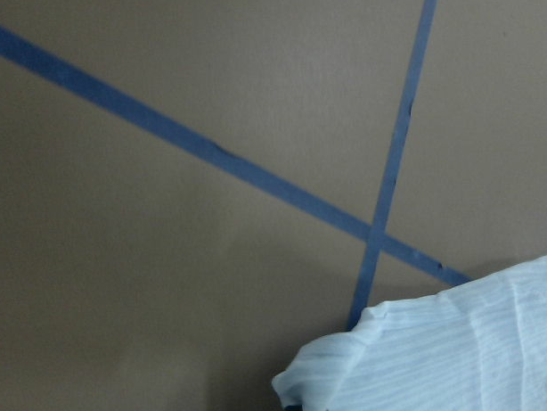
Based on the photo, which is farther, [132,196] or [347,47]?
[347,47]

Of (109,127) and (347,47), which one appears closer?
(109,127)

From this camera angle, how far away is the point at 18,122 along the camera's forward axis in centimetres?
15.3

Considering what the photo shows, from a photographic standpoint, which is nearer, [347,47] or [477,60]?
[347,47]

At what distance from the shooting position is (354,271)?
0.215 m

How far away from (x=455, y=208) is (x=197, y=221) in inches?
6.47

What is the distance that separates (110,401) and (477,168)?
0.808 feet

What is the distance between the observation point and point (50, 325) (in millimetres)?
152

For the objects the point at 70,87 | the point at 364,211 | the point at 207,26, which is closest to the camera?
the point at 70,87

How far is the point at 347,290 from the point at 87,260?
0.124m

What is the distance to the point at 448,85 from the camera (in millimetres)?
266

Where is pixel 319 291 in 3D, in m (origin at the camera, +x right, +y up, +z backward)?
(0.023, -0.043, -0.205)

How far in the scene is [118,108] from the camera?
169 mm

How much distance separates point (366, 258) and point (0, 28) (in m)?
0.189

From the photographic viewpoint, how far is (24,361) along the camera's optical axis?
14.7cm

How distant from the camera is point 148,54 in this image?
17.8 cm

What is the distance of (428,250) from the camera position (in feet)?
0.793

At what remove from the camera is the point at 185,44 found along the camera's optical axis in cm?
18.6

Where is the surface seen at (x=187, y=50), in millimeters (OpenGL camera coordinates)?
(-38, 69, -186)

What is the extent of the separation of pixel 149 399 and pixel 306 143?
0.134 m

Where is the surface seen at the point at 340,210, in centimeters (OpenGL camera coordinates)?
(3.5, -0.3, -21.5)

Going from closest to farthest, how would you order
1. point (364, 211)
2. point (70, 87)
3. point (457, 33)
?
point (70, 87)
point (364, 211)
point (457, 33)

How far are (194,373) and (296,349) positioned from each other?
4.9cm
